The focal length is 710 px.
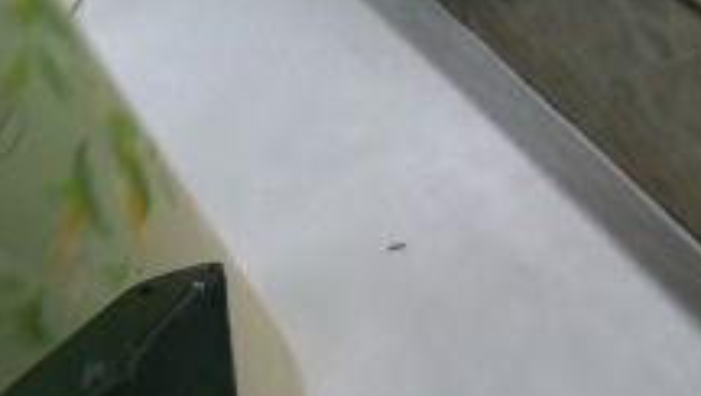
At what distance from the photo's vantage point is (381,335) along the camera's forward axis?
0.210 m

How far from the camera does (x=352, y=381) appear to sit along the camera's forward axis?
0.204 meters

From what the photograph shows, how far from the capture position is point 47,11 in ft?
0.316

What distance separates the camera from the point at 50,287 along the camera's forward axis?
3.77 inches

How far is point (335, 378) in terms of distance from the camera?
20.5cm

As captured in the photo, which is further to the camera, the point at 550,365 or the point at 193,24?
the point at 193,24

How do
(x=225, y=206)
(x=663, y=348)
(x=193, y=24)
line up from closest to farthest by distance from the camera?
1. (x=663, y=348)
2. (x=225, y=206)
3. (x=193, y=24)

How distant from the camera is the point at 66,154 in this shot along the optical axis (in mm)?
95

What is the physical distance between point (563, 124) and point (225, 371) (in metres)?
0.178

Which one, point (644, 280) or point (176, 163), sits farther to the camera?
point (176, 163)

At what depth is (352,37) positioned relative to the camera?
0.922 ft

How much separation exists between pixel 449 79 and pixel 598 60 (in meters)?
0.070

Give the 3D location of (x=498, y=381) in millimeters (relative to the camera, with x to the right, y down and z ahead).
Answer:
(42, 52, 195)

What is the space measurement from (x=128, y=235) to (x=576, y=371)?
0.447 feet

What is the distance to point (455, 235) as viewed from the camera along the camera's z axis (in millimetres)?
224

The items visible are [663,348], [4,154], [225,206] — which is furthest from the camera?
[225,206]

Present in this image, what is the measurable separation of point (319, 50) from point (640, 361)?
0.166 metres

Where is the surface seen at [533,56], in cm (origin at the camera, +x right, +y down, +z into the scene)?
(6.2, -4.7, 23.4)

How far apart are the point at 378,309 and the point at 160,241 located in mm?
108

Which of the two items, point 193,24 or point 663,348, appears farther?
point 193,24

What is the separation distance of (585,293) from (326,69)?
0.426 ft

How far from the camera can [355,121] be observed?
0.258 m

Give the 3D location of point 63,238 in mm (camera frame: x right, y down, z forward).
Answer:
(-35, 5, 96)
